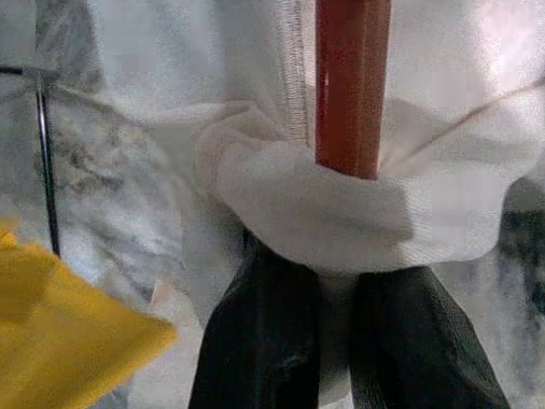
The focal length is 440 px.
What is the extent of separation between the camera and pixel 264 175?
0.06 meters

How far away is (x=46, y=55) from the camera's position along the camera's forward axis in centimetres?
97.8

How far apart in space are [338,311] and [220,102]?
54 millimetres

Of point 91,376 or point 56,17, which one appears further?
point 56,17

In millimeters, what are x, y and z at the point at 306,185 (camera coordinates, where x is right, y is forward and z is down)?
(5, 60, -3)

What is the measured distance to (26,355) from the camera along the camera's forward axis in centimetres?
52.9

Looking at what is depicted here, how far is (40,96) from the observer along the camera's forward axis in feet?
3.24

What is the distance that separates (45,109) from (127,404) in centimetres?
67.2

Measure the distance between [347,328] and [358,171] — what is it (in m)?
0.03

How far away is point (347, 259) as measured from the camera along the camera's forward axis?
0.06 meters

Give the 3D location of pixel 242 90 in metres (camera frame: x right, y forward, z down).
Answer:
(-0.006, 0.095, -0.025)

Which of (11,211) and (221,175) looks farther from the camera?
(11,211)

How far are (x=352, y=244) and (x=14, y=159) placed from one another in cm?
119.6

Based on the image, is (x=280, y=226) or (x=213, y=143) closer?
(x=280, y=226)

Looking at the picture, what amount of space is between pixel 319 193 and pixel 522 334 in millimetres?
657

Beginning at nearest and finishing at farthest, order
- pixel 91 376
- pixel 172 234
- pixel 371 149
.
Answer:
pixel 371 149 < pixel 91 376 < pixel 172 234

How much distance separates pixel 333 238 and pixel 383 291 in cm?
1.1

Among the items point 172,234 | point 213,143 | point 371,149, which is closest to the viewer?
point 371,149

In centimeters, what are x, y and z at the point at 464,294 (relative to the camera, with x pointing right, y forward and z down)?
(28.0, 62.1, 13.1)

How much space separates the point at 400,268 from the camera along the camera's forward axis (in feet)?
0.21

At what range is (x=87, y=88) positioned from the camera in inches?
36.47

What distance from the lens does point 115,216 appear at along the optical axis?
0.93 m

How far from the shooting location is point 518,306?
589 millimetres
